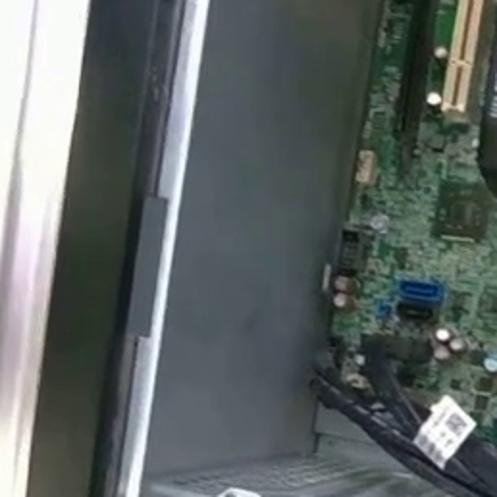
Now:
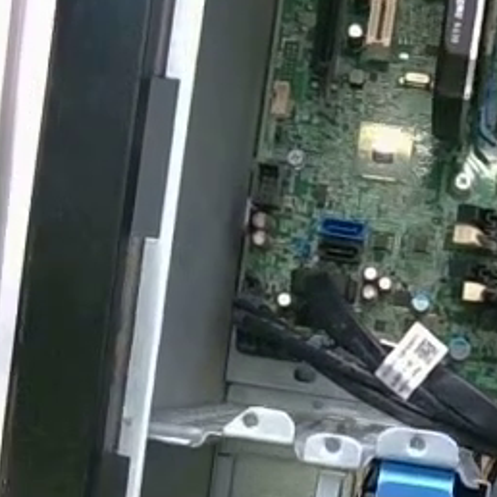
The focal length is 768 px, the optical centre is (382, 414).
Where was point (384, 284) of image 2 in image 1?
[456, 345]
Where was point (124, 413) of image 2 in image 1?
[118, 489]
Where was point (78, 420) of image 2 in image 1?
[76, 496]
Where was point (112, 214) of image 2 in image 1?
[106, 319]
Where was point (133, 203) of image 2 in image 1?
[128, 307]
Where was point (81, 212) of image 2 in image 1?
[83, 318]
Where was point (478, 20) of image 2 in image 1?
out of view
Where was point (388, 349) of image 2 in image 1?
[424, 418]
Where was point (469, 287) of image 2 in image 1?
out of view
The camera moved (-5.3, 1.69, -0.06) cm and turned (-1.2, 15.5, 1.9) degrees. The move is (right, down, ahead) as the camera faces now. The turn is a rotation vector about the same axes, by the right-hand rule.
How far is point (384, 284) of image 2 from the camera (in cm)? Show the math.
Same point in image 1: (456, 345)
Lens distortion: small
Without the rotation = (456, 345) rotated by (1.2, -15.5, -1.9) degrees = (244, 329)
Disparity in x = 244 − 384 = -140 px
Pixels from centre = 244 − 382 = -138 px
Depth = (focal length × move right − pixels from centre × move ahead) / disparity = (768 × (-5.3) − (-138) × (-0.06)) / (-140) = (-4070.4 − 8.28) / (-140) = -4078.68 / (-140) = 29.1 cm
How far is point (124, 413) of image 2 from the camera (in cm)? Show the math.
Same point in image 1: (118, 489)
Lens distortion: small
Without the rotation = (118, 489) rotated by (1.2, -15.5, -1.9) degrees = (-141, 496)
Disparity in x = -141 − 124 = -265 px
Pixels from centre = -141 − 382 = -523 px
Depth = (focal length × move right − pixels from centre × move ahead) / disparity = (768 × (-5.3) − (-523) × (-0.06)) / (-265) = (-4070.4 − 31.38) / (-265) = -4101.78 / (-265) = 15.5 cm
